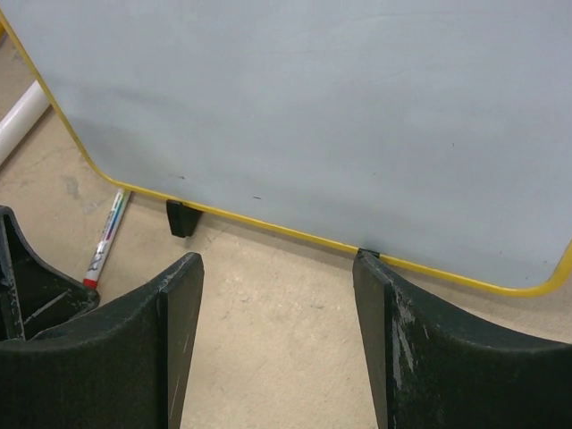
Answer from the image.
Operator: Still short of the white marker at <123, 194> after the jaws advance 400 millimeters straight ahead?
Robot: no
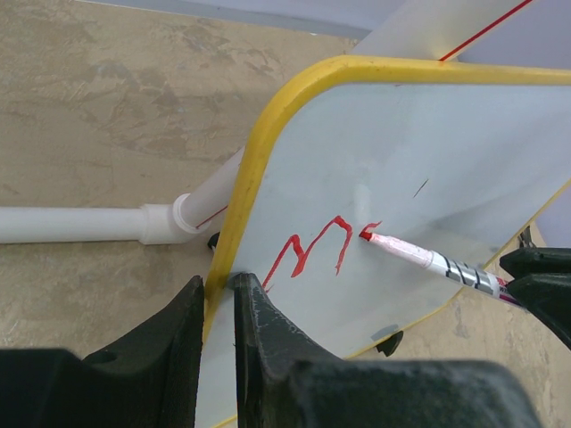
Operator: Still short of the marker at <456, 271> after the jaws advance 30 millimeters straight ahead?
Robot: no
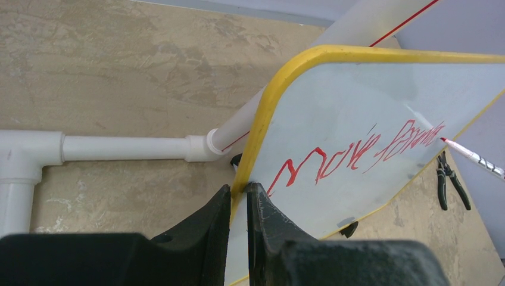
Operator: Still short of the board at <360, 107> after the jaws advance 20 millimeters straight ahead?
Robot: yes
